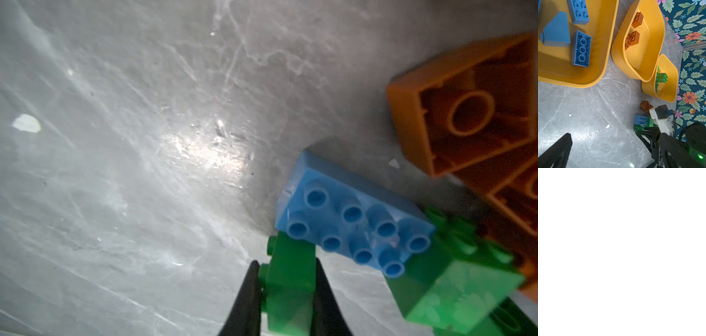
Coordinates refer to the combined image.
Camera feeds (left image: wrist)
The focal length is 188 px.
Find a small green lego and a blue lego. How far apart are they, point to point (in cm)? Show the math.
Small green lego: pixel (290, 276), depth ≈ 7.4 cm
Blue lego: pixel (355, 221), depth ≈ 7.6 cm
Difference across the image ≈ 3.3 cm
Depth difference = 7.6 − 7.4 = 0.2 cm
Distance = √(difference across the image² + depth difference²) = √(3.3² + 0.2²) = 3.3 cm
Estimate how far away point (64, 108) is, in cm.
8.6
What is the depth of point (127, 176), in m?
0.10
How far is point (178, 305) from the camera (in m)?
0.14
